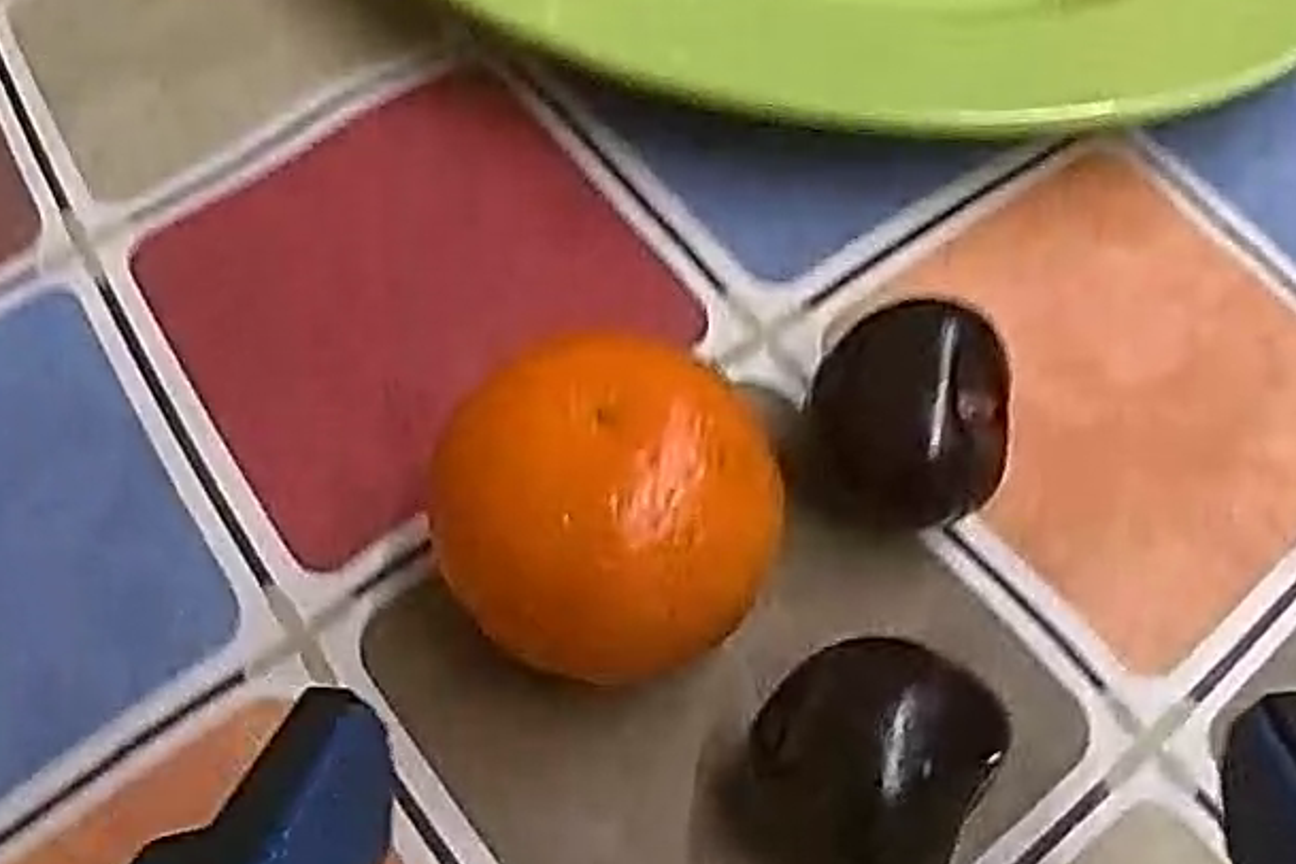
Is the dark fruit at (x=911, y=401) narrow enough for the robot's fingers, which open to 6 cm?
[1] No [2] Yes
2

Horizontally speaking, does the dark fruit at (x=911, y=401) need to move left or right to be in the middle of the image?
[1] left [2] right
1

